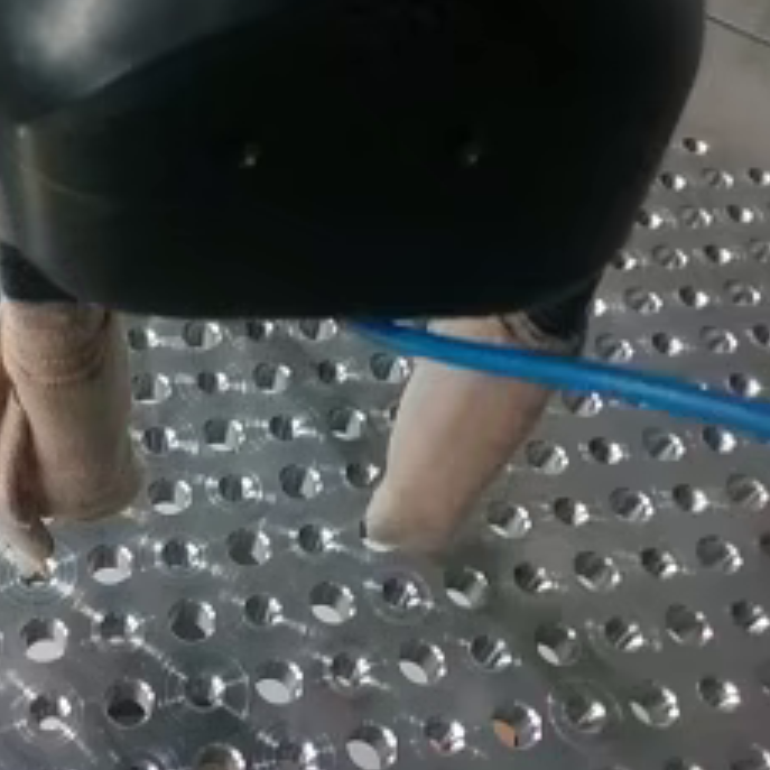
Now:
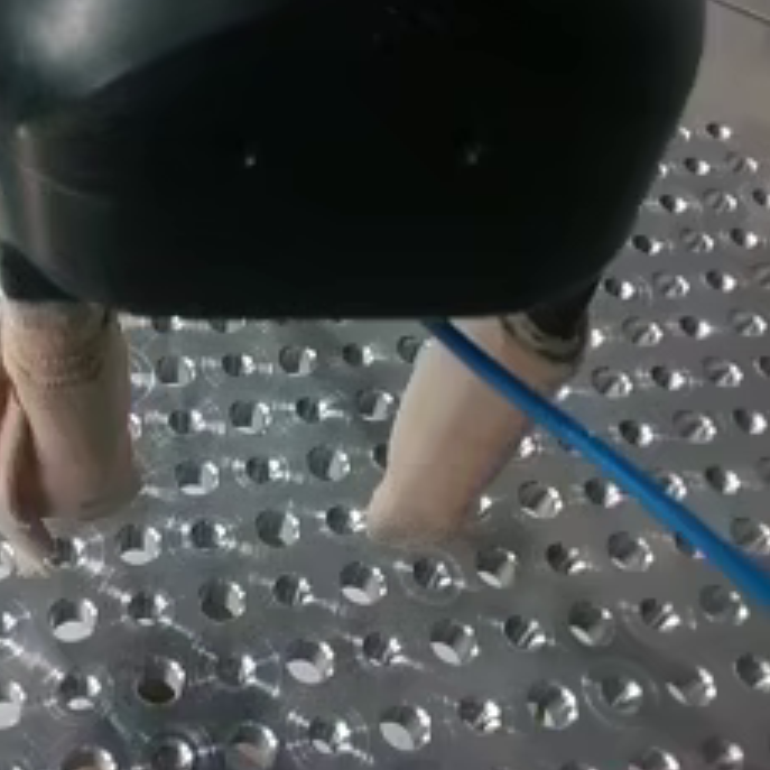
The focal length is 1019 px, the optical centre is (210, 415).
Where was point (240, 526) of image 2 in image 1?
[212, 545]
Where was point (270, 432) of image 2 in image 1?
[243, 450]
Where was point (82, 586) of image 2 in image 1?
[54, 606]
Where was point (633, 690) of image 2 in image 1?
[598, 710]
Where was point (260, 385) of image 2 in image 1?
[234, 402]
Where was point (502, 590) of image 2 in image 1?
[470, 609]
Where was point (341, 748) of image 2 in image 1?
[307, 769]
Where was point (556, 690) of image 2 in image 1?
[521, 710]
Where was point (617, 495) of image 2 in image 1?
[585, 514]
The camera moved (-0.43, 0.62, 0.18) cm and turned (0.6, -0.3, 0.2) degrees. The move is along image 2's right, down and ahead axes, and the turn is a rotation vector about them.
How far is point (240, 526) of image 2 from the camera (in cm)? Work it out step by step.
In image 1: (212, 545)
Lens distortion: small
With the camera's turn undone = (212, 545) rotated by (-0.6, 0.3, -0.2) degrees = (218, 556)
Parallax in y = 556 − 526 = 30 px
Pixels from centre = 556 − 415 = 141 px
Depth = (focal length × move down − pixels from centre × move ahead) / parallax = (1019 × 0.62 − 141 × 0.18) / 30 = (631.78 − 25.38) / 30 = 606.4 / 30 = 20.2 cm
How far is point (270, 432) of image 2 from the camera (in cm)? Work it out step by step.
In image 1: (243, 450)
Lens distortion: small
With the camera's turn undone = (243, 450) rotated by (-0.6, 0.3, -0.2) degrees = (248, 461)
Parallax in y = 461 − 432 = 29 px
Pixels from centre = 461 − 415 = 46 px
Depth = (focal length × move down − pixels from centre × move ahead) / parallax = (1019 × 0.62 − 46 × 0.18) / 29 = (631.78 − 8.28) / 29 = 623.5 / 29 = 21.5 cm
